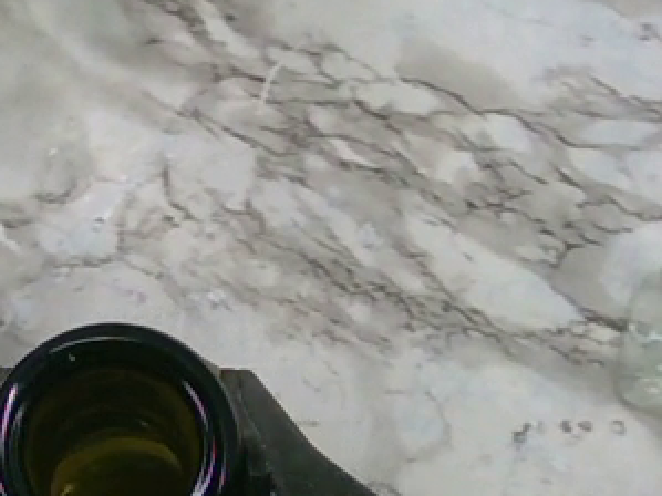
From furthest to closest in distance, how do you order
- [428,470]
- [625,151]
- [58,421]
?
[625,151] > [428,470] > [58,421]

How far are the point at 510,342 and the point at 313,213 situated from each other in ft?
0.310

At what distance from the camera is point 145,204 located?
1.349 ft

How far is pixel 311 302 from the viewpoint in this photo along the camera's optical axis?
1.321ft

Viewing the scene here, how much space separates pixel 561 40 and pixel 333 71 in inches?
3.79

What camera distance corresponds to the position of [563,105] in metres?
0.424

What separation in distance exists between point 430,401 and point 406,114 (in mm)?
122

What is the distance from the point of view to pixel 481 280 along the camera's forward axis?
1.332ft

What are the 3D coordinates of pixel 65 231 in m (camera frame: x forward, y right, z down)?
(0.408, -0.116, -0.007)

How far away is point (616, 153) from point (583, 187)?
0.065 feet

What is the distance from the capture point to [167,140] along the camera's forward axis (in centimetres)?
41.8

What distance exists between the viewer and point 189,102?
42.3cm

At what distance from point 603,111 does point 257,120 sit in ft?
0.469

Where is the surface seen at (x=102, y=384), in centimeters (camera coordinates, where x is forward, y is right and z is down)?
(11.7, -2.9, 1.7)

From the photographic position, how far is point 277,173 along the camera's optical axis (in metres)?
0.415

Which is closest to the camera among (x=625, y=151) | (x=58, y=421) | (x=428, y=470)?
(x=58, y=421)

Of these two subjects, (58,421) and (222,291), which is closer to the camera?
(58,421)

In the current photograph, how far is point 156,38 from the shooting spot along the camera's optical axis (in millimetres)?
430

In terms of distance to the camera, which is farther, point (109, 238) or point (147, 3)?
point (147, 3)

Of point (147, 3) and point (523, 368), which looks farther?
point (147, 3)

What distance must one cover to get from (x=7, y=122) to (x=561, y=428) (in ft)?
0.877

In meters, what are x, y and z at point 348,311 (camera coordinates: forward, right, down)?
(0.402, 0.006, 0.026)

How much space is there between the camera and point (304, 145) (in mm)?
419
